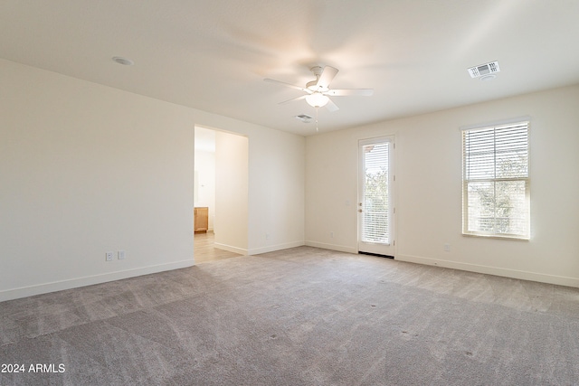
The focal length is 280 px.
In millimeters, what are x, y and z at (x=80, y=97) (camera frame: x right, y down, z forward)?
(-2889, -1329, 3869)

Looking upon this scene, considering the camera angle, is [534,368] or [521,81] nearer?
[534,368]

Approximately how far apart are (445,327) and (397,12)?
293cm

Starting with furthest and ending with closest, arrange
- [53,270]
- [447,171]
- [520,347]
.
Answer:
[447,171] > [53,270] > [520,347]

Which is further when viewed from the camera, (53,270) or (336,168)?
(336,168)

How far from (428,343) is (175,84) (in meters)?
4.32

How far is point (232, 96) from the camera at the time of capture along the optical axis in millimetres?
4430

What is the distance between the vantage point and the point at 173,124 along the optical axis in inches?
190

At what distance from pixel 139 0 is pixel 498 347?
13.7 ft

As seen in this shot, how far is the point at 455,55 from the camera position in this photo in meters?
3.12

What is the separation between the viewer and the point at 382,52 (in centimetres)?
307

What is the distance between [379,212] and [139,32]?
506cm

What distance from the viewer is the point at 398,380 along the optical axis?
6.28 feet

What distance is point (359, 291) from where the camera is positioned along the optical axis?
3.72 metres

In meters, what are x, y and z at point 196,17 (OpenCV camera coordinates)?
(-0.84, -1.58, 2.52)

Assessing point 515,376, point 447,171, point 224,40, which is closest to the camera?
point 515,376

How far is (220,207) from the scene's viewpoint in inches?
266

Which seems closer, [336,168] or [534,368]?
[534,368]

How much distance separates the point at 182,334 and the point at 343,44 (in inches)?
127

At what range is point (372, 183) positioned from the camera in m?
6.07

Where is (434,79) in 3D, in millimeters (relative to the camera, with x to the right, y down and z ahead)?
(1945, -1527, 3740)

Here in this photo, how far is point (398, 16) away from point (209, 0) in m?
1.63

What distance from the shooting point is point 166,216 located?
4750 mm
